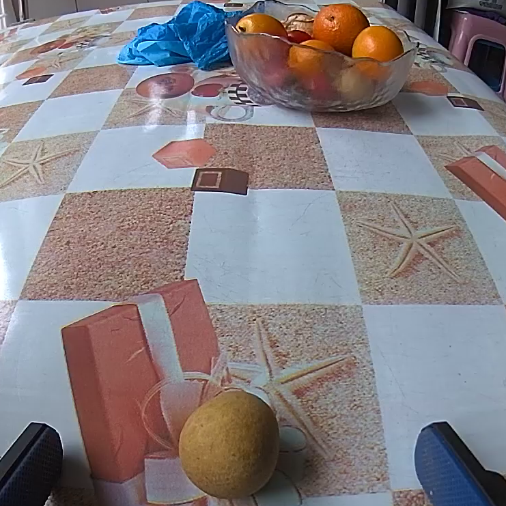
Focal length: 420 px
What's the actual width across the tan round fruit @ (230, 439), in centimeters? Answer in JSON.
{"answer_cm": 2.4}
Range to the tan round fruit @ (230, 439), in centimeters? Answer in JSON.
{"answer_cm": 9.3}
